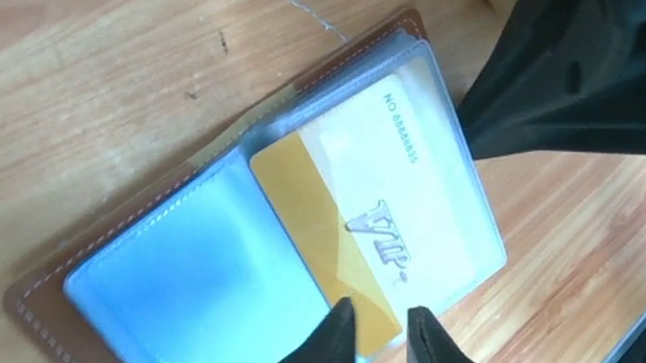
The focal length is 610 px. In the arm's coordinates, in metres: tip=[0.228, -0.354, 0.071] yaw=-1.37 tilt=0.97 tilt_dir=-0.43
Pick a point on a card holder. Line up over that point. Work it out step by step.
Card holder: at (52, 321)
Going straight down, the gripper lands at: (282, 285)
Gap right in the picture: about -0.060 m
Gap up in the picture: about -0.004 m
Picture right, in the arm's axes = (cos(yaw), sin(yaw)) = (cos(-1.37), sin(-1.37)) = (0.199, -0.980)
Picture up, in the arm's axes = (-sin(yaw), cos(yaw)) = (0.980, 0.199)
Move = gap right * picture right + gap up * picture up = -0.060 * (0.199, -0.980) + (-0.004) * (0.980, 0.199) = (-0.016, 0.058) m
Target = tip + move = (0.228, -0.354) + (-0.016, 0.058) = (0.212, -0.296) m
Length of the move = sqrt((-0.016)^2 + 0.058^2) = 0.060 m
Lined up to begin with (within 0.02 m)? 0.060 >= 0.02, so no
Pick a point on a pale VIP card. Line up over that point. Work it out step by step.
Pale VIP card: at (363, 138)
Going straight down, the gripper lands at: (282, 285)
Gap right in the picture: about 0.026 m
Gap up in the picture: about 0.045 m
Picture right, in the arm's axes = (cos(yaw), sin(yaw)) = (cos(-1.37), sin(-1.37)) = (0.199, -0.980)
Picture up, in the arm's axes = (-sin(yaw), cos(yaw)) = (0.980, 0.199)
Move = gap right * picture right + gap up * picture up = 0.026 * (0.199, -0.980) + 0.045 * (0.980, 0.199) = (0.049, -0.017) m
Target = tip + move = (0.228, -0.354) + (0.049, -0.017) = (0.277, -0.371) m
Length of the move = sqrt(0.049^2 + (-0.017)^2) = 0.052 m
Lined up to begin with (within 0.02 m)? 0.052 >= 0.02, so no
